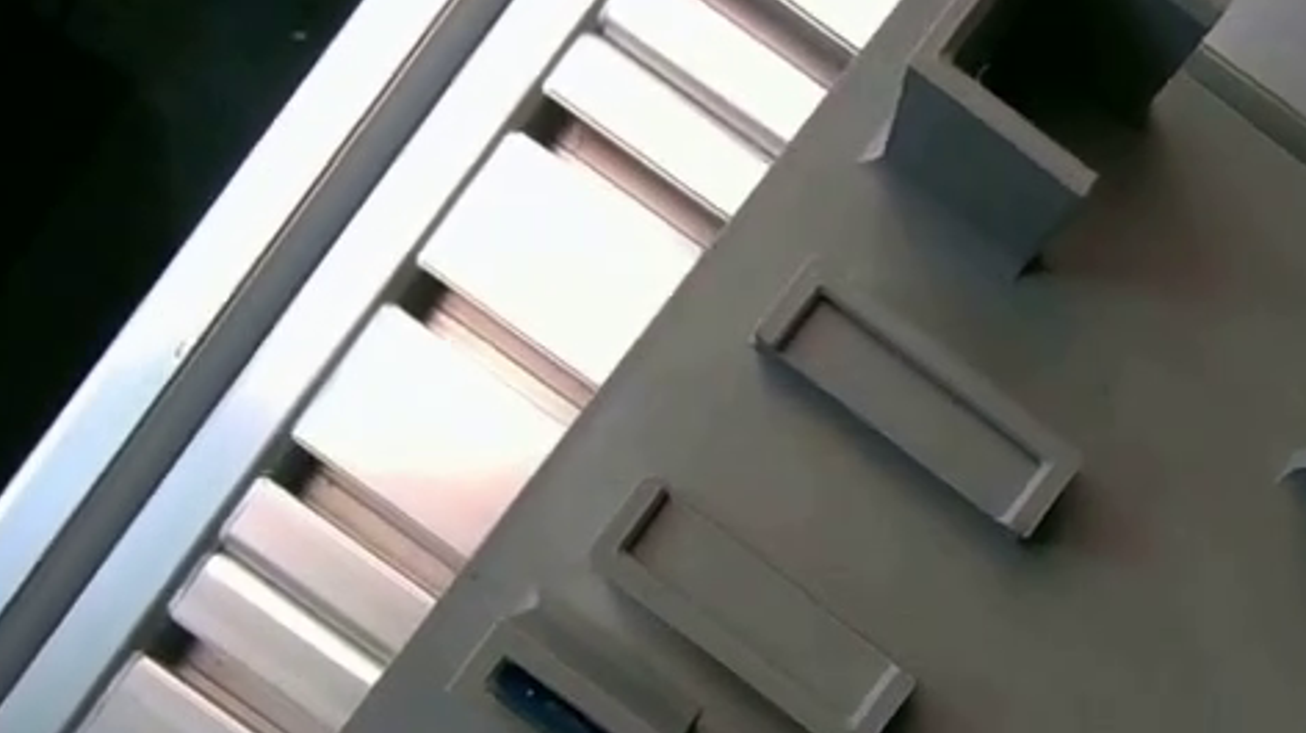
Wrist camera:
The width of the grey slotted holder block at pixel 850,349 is 1.8 centimetres.
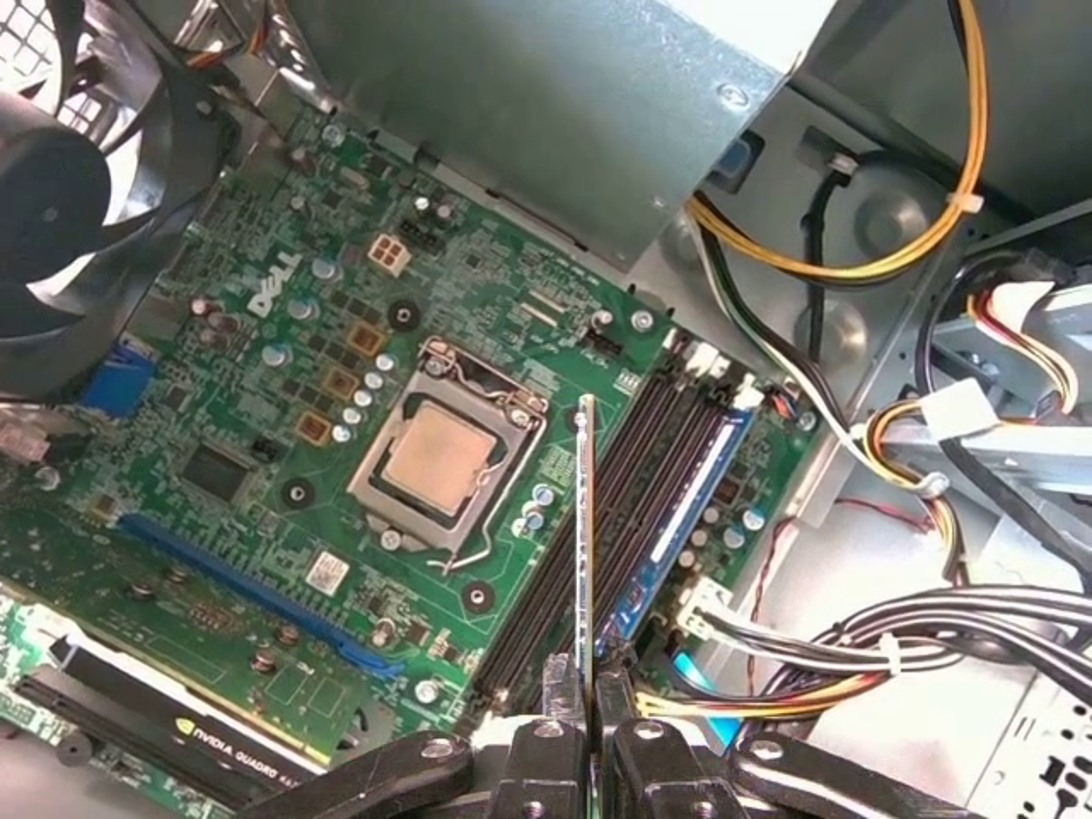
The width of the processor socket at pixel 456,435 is 4.9 centimetres.
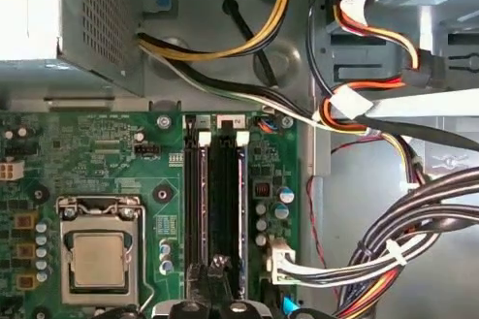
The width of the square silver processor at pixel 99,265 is 3.1 centimetres.
